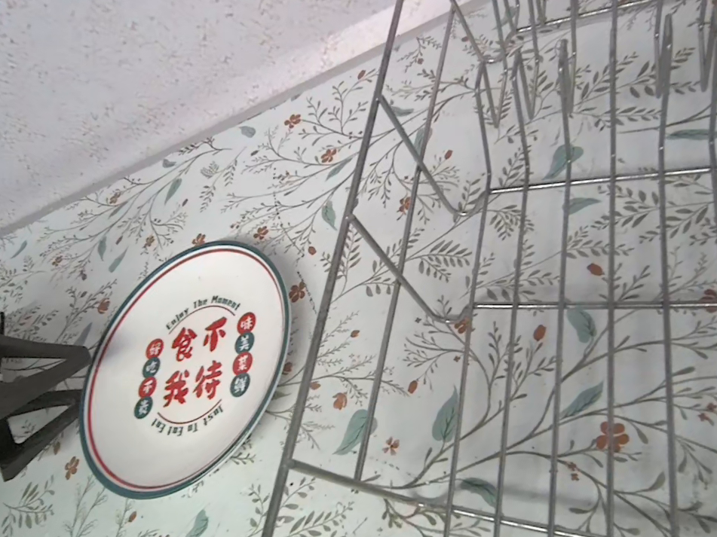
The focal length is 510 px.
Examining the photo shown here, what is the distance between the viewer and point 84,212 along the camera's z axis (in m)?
0.617

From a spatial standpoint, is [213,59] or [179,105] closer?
[213,59]

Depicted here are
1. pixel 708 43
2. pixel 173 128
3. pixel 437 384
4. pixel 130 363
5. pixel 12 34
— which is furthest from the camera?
pixel 173 128

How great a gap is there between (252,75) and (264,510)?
43.7 centimetres

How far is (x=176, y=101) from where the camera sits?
603 millimetres

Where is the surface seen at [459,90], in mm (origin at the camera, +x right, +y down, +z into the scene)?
(86, -141, 442)

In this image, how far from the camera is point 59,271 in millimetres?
577

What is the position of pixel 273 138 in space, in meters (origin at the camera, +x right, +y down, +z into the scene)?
(-0.085, -0.120, 0.523)

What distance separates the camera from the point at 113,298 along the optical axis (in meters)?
0.509

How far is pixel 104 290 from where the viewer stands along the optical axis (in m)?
0.521

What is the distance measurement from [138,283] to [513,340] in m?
0.333

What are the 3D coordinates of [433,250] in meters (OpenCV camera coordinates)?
(0.055, -0.011, 0.370)

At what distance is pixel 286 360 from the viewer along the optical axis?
15.01 inches

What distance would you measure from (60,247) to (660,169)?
0.604m

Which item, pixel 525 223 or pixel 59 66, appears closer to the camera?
pixel 525 223

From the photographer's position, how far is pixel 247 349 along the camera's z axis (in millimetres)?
398

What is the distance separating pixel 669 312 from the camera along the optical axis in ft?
0.879

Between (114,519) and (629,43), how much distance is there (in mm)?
511

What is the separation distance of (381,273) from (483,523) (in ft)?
0.590

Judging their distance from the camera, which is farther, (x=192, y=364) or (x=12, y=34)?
(x=12, y=34)

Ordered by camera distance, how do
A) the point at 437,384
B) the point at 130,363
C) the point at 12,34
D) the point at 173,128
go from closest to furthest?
the point at 437,384
the point at 130,363
the point at 12,34
the point at 173,128

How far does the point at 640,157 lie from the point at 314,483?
29.2 centimetres

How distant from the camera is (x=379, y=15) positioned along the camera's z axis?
542mm
